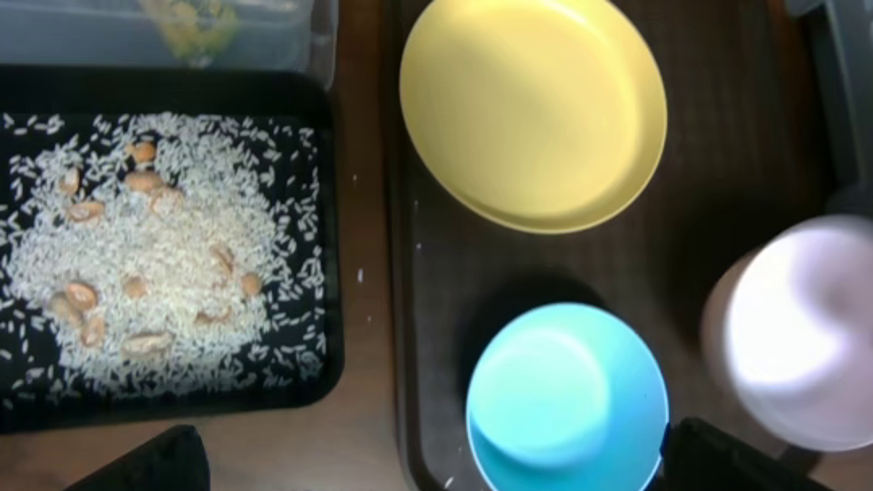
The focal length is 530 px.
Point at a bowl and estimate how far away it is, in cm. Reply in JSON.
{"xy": [566, 394], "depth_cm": 32.7}
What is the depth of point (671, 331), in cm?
35.8
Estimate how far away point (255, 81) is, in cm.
29.7
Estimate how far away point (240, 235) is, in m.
0.311
